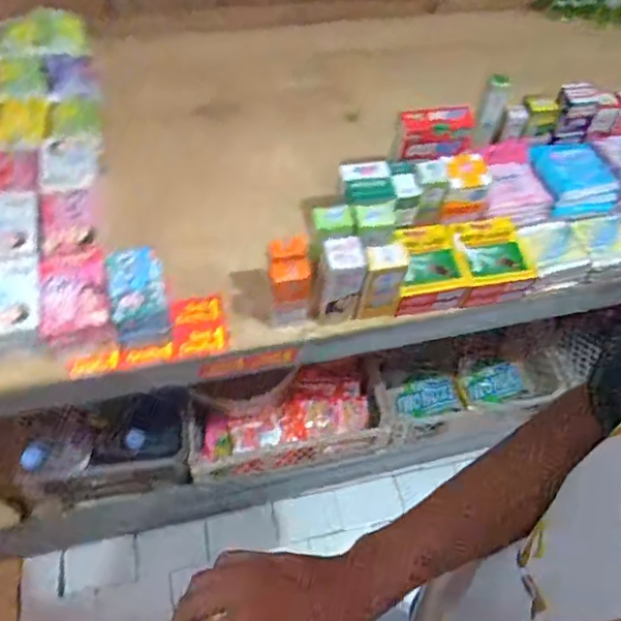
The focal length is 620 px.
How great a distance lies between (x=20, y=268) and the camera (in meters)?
0.693

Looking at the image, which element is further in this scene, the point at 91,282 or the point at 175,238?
the point at 175,238

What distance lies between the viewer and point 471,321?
814 millimetres

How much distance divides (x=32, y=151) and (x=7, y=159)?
3.9 centimetres

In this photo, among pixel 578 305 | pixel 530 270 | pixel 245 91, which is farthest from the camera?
pixel 245 91

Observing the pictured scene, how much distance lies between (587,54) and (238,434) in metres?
1.002

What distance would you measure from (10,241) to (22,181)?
0.430 ft

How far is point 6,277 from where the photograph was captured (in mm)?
691

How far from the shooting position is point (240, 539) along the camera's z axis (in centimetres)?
137.8

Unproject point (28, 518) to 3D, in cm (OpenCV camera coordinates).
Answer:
(-54.2, 39.9, 122.5)

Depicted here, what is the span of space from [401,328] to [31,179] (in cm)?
50.6

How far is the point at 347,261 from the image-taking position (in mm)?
640

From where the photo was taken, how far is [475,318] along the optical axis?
808 millimetres

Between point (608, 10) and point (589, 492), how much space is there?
1095 millimetres

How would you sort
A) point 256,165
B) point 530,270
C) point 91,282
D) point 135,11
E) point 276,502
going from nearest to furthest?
point 91,282, point 530,270, point 256,165, point 135,11, point 276,502

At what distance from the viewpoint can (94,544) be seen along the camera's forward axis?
127.3 centimetres

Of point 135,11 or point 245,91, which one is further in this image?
point 245,91

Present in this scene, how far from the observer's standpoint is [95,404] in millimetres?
1224

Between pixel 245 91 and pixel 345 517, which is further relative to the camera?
pixel 345 517

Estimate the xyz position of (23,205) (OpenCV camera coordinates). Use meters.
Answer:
(-0.328, -0.121, 0.721)

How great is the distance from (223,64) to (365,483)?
0.934 meters

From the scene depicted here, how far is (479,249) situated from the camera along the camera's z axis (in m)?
0.758

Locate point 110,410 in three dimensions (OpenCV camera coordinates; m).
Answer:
(-0.391, 0.195, 1.233)
